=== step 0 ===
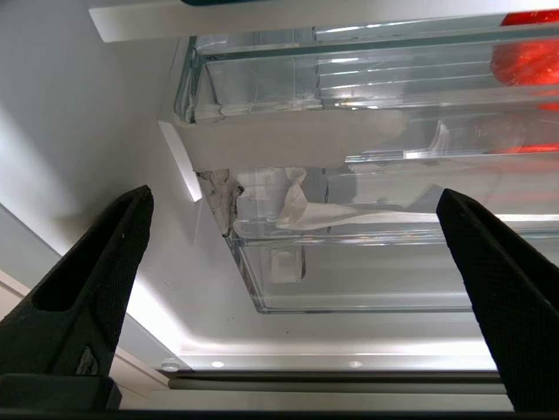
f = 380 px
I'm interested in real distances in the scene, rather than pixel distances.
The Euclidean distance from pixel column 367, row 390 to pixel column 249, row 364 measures 78 mm.
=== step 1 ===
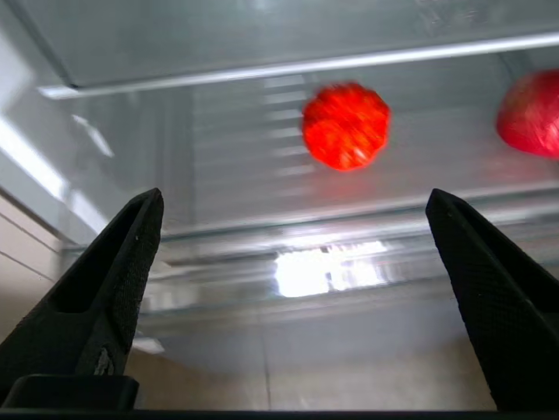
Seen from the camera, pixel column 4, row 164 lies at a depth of 245 mm.
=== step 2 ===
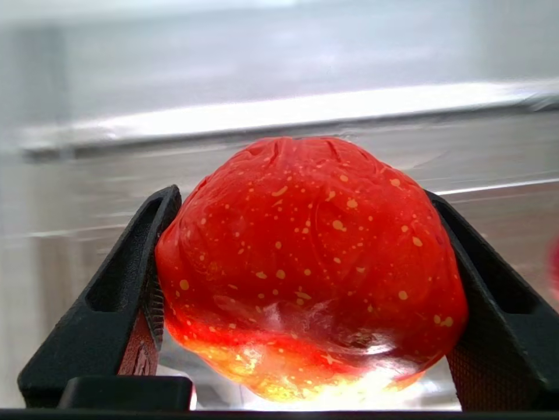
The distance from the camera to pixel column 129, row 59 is 251 mm.
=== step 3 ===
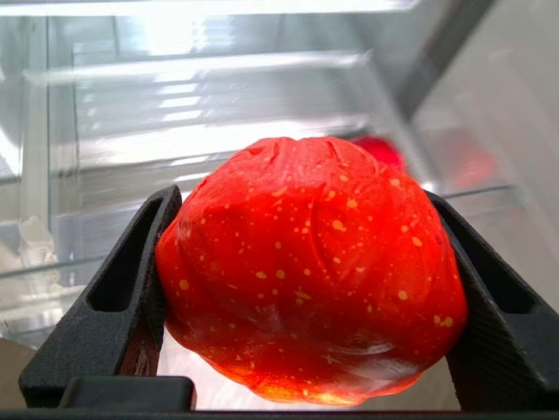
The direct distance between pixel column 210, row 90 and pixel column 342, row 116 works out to 212 mm.
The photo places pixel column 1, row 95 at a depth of 402 mm.
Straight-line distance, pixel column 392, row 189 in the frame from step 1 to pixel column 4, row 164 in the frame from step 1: 333 mm.
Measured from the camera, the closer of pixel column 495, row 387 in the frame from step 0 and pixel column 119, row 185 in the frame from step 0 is pixel column 119, row 185 in the frame from step 0.
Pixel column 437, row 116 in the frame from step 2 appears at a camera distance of 323 mm.
